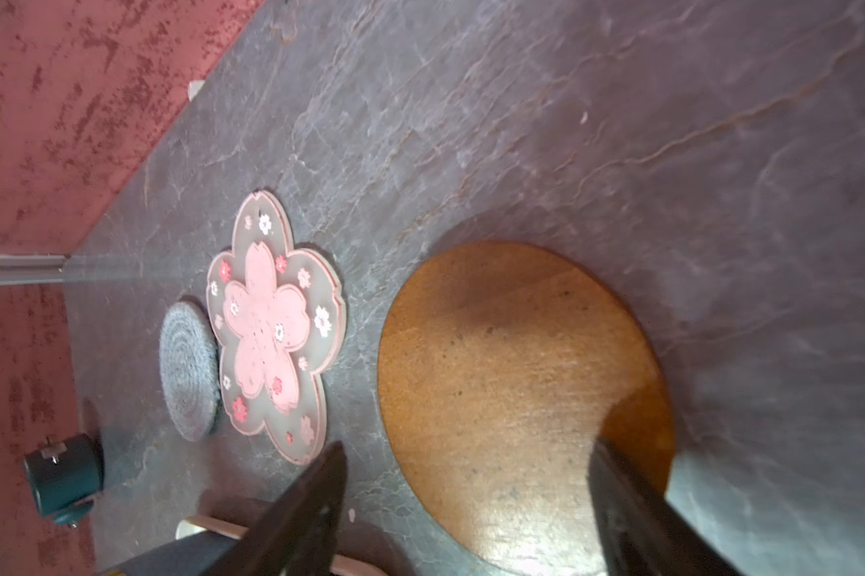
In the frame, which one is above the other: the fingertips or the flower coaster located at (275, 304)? The flower coaster located at (275, 304)
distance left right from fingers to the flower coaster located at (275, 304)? Left: 11.6 centimeters
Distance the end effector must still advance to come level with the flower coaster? 10.8 centimeters
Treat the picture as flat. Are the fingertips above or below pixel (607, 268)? Below
